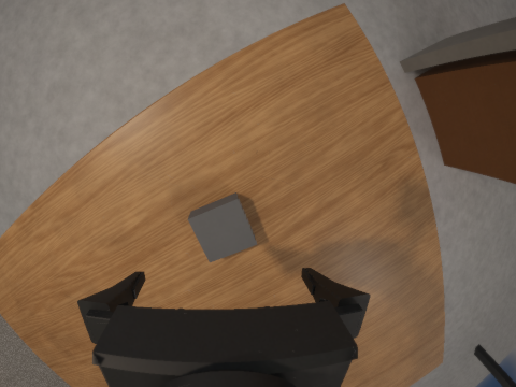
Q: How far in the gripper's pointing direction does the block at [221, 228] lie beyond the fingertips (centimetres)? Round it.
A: I'd say 14 cm.
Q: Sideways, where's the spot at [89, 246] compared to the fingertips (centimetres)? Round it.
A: Something like 19 cm to the left.
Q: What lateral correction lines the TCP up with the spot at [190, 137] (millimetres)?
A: My estimate is 36 mm to the left.
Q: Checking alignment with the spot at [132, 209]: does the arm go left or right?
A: I'm going with left.
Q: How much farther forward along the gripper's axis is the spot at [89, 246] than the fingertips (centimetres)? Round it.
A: Roughly 17 cm ahead of the tips.
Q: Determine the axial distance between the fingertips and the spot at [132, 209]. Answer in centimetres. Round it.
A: The spot at [132, 209]: 17 cm.
